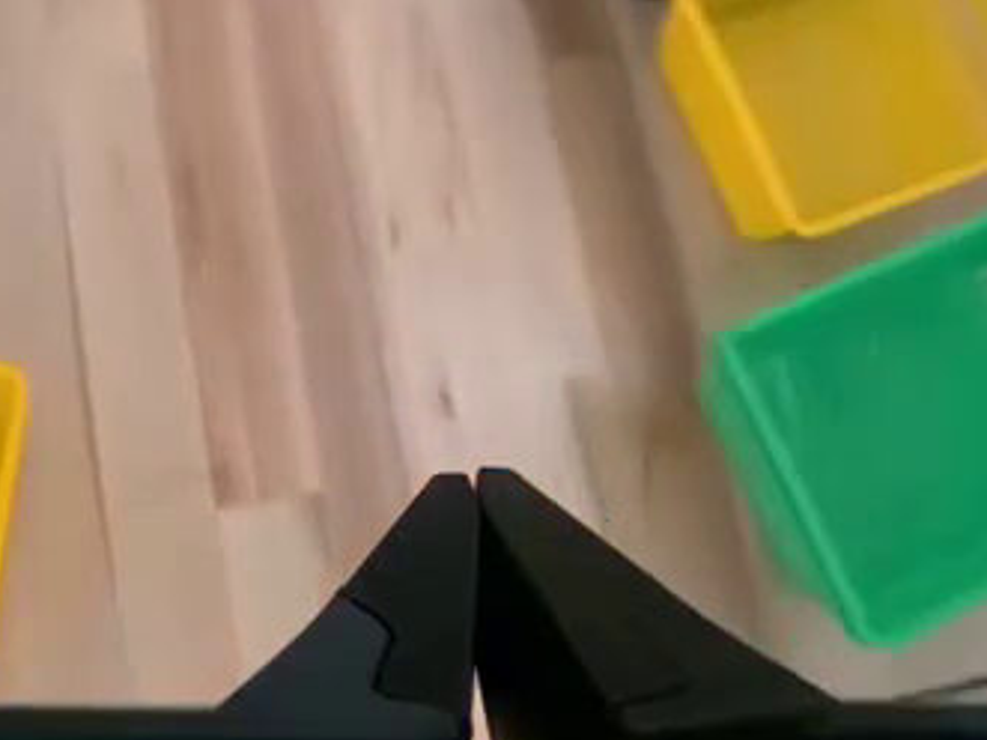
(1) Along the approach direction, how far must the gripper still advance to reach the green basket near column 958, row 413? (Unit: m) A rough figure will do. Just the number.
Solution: 0.26
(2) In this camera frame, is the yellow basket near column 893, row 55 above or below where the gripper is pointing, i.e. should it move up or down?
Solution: up
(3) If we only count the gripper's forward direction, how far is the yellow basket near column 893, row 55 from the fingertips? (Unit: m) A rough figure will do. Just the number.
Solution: 0.35
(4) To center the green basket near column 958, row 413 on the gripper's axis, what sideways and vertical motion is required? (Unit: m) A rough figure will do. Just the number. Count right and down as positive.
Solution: [+0.22, +0.11]
